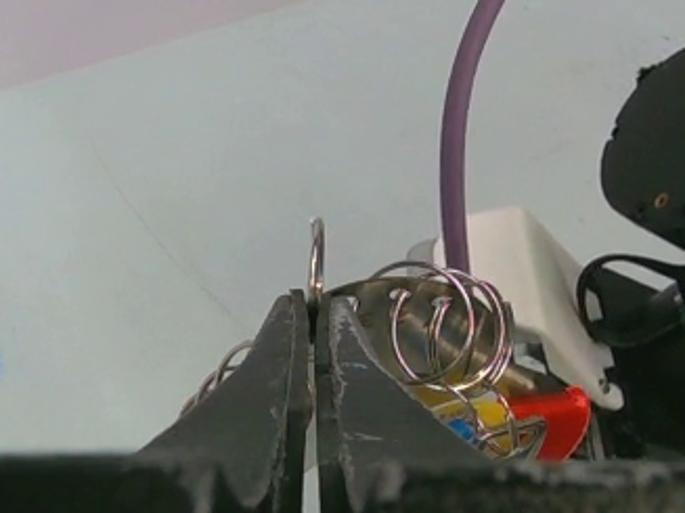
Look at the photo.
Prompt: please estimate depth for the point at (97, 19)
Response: I'd estimate 67.8cm.

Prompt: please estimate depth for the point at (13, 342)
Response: I'd estimate 48.5cm.

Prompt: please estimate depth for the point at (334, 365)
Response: I'd estimate 10.9cm.

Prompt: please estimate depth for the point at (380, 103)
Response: I'd estimate 66.5cm.

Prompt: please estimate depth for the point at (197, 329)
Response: I'd estimate 49.6cm.

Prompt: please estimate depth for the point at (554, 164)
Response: I'd estimate 61.3cm.

